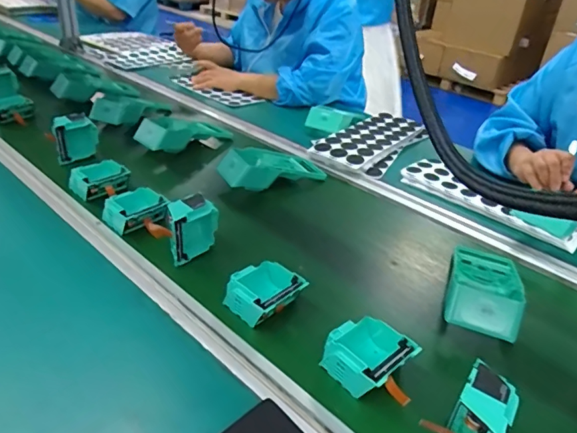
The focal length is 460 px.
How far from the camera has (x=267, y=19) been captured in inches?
52.17

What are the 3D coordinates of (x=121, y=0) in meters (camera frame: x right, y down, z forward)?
(-0.729, -0.941, 2.015)

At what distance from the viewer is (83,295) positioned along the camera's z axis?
86.0 centimetres

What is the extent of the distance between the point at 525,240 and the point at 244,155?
1.563ft

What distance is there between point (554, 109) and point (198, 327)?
775 millimetres

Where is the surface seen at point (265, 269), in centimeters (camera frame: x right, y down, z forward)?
(-2.8, 6.4, 56.4)

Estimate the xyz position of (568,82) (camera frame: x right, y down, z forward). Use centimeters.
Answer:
(51.6, -24.7, 85.4)

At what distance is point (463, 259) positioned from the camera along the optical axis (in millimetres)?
637

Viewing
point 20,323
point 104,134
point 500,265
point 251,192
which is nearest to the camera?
point 500,265

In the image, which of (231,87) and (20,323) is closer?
(20,323)

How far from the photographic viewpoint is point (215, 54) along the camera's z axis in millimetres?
1382

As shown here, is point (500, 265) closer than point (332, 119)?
Yes

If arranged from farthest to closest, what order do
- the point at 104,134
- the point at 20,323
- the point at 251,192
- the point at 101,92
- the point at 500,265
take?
1. the point at 101,92
2. the point at 104,134
3. the point at 20,323
4. the point at 251,192
5. the point at 500,265

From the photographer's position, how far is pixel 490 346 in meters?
0.531

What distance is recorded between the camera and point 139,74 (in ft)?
4.757

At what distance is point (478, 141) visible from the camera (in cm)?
92.6

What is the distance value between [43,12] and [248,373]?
2.628 m

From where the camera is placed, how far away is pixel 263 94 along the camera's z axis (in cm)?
127.7

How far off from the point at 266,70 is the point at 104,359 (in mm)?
864

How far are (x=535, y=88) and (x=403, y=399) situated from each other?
725mm

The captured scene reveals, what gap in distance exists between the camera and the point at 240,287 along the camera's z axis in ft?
1.760

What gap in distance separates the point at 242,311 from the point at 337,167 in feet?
1.450
